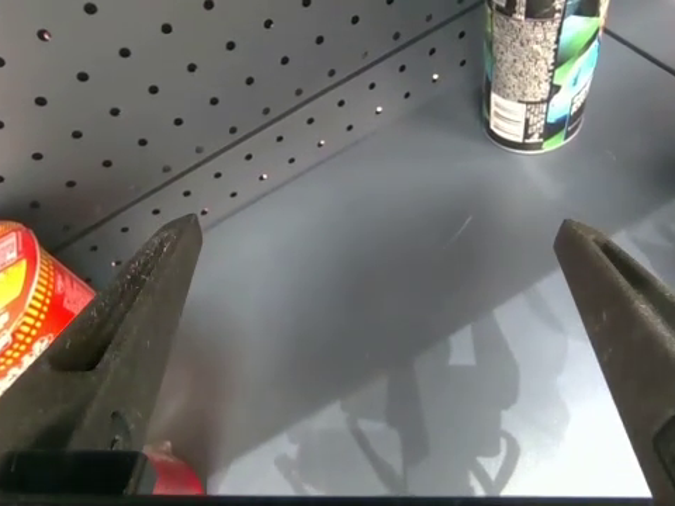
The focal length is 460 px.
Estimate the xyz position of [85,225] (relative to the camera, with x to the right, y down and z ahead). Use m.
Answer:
(-0.149, -0.016, 0.271)

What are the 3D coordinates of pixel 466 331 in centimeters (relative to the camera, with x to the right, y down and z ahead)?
(7.0, 4.2, 25.0)

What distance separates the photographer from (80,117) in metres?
0.221

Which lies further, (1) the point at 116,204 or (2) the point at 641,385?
(1) the point at 116,204

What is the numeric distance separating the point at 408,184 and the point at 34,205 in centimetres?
21.9

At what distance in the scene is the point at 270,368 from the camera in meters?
0.267

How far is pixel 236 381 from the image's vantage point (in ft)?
0.881

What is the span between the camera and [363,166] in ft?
1.065

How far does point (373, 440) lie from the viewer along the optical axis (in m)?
0.230

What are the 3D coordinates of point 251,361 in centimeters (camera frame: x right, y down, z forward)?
(-5.2, 6.5, 27.3)

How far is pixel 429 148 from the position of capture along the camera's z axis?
1.050 ft

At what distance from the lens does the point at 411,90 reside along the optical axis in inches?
12.62

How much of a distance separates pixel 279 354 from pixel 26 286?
13.2 cm

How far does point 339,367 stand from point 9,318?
16.1 cm

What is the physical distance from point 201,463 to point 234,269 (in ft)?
0.398

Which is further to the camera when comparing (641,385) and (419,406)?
(419,406)

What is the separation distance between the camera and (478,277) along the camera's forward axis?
26.6 cm

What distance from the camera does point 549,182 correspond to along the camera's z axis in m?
0.287

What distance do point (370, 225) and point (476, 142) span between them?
0.093 m

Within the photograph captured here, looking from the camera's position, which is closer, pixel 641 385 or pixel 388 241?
pixel 641 385

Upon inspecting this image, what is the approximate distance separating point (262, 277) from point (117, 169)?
10.7 centimetres
